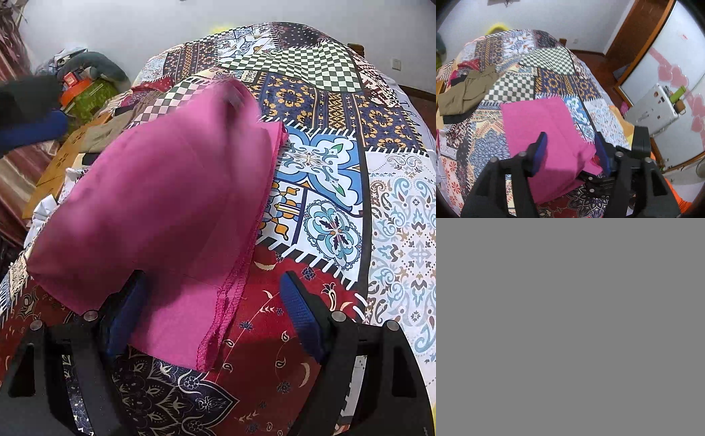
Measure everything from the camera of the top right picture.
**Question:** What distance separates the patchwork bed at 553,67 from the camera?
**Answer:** 0.455 m

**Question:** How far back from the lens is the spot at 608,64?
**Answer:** 1.927 m

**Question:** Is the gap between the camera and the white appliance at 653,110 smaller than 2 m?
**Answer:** yes

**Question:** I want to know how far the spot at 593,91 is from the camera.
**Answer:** 0.441 m

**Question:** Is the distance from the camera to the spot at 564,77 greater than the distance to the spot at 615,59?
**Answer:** no

